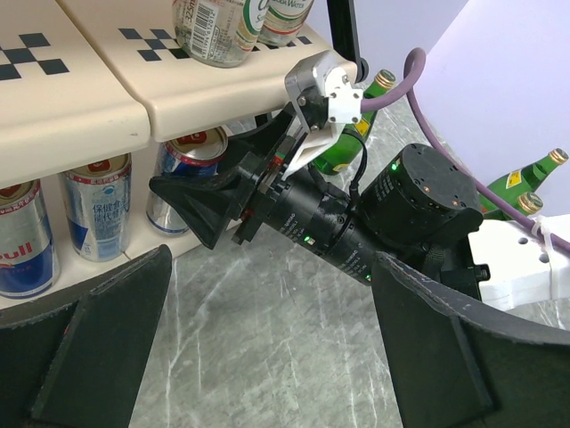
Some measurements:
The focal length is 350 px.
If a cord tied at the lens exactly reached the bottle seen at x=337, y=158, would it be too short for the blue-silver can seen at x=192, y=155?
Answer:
no
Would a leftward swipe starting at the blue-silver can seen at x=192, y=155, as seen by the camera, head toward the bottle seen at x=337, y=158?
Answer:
no
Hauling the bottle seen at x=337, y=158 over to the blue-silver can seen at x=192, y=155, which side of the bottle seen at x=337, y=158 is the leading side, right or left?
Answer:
left
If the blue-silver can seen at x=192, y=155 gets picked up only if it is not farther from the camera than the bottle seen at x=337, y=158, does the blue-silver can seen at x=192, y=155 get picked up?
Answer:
yes
